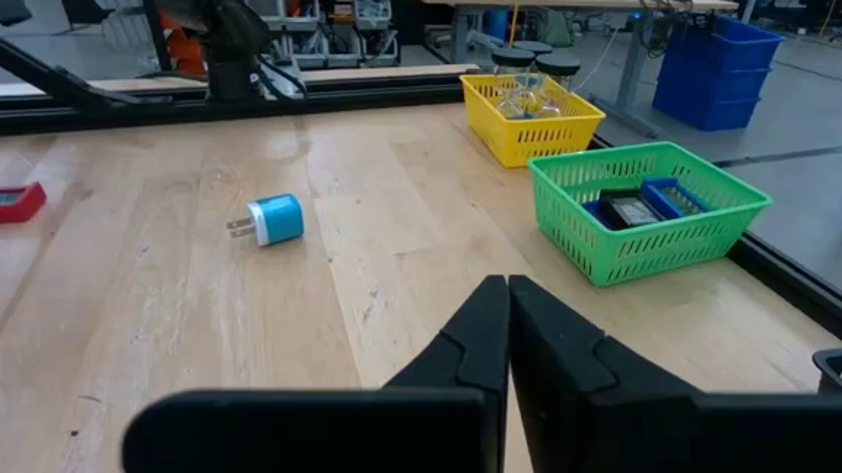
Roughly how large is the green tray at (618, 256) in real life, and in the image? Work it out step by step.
Real size ≈ 16.6 cm
Edges: (540, 226), (765, 195)
Size in pixels = √((765 − 540)² + (226 − 195)²) = 227 px
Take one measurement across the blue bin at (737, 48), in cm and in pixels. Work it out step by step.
Real size ≈ 53.3 cm
Edges: (677, 28), (772, 57)
Size in pixels = √((772 − 677)² + (57 − 28)²) = 99 px
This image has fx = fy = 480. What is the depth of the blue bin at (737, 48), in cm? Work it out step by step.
Distance from the camera = focal length × real size / size in pixels = 480 × 53.3 / 99 = 258.4 cm
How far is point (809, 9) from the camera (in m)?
4.81
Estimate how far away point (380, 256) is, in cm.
35.4
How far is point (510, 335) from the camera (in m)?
0.08
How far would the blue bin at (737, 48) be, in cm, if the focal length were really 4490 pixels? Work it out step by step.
Distance from the camera = focal length × real size / size in pixels = 4490 × 53.3 / 99 = 2417.3 cm
